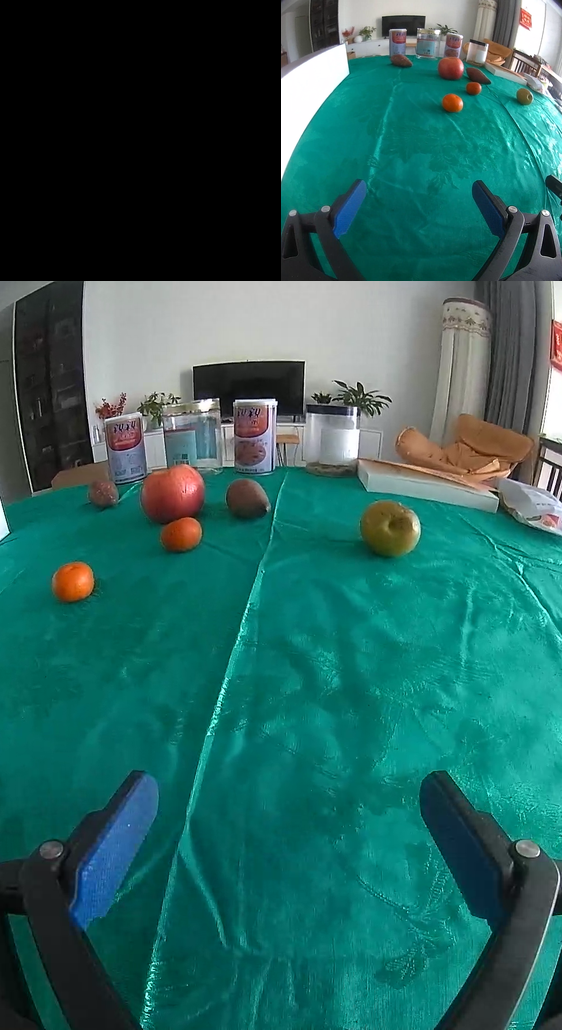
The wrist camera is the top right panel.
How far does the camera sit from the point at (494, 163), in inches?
5.8 inches

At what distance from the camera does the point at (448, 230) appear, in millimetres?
95 millimetres

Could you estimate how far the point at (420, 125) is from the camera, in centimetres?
18.1 centimetres

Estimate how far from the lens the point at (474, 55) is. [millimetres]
446 millimetres

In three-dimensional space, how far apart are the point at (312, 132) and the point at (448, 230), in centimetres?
22.0 centimetres

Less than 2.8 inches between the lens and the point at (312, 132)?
nope

